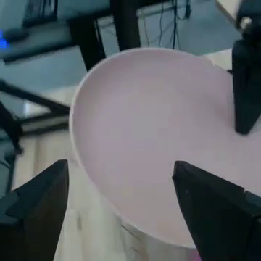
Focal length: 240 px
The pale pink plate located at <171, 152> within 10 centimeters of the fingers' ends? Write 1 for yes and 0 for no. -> 0
